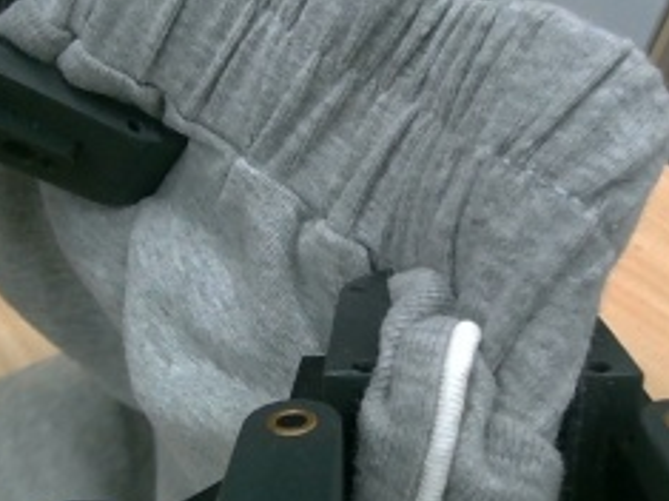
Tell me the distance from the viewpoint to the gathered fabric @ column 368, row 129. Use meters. 0.094 meters.
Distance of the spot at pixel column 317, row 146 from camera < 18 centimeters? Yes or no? Yes.
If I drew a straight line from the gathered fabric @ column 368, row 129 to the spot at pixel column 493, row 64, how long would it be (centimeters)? 2.1 centimeters.
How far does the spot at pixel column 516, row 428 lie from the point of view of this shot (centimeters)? 7.2 centimeters.
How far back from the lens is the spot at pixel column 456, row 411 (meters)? 0.071 meters.
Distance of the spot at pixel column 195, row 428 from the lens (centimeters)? 10.1 centimeters.
